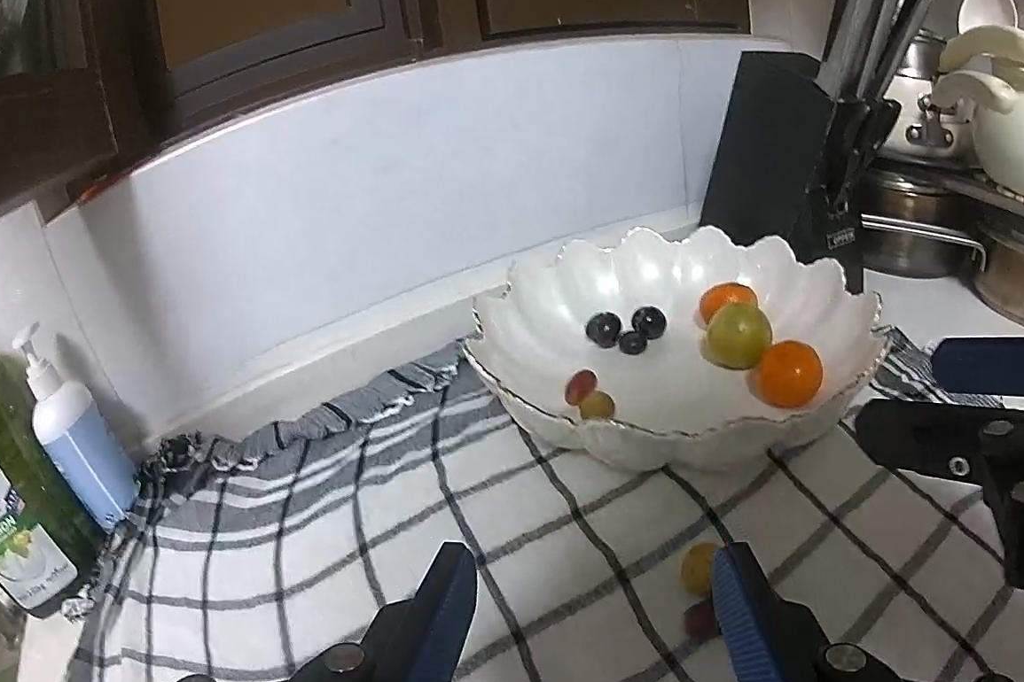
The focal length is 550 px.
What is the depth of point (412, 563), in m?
0.29
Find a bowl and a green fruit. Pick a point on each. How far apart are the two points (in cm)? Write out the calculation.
Bowl: at (681, 410), depth ≈ 36.3 cm
Green fruit: at (740, 335), depth ≈ 37.1 cm
Offset in the image plane ≈ 6.9 cm
Depth offset = 37.1 - 36.3 = 0.8 cm
Straight-line distance = sqrt(offset in the image plane^2 + depth offset^2) = sqrt(6.9^2 + 0.8^2) = 6.9 cm
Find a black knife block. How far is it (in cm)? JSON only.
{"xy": [769, 170], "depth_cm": 41.4}
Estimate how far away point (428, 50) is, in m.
0.41
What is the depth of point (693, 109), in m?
0.50
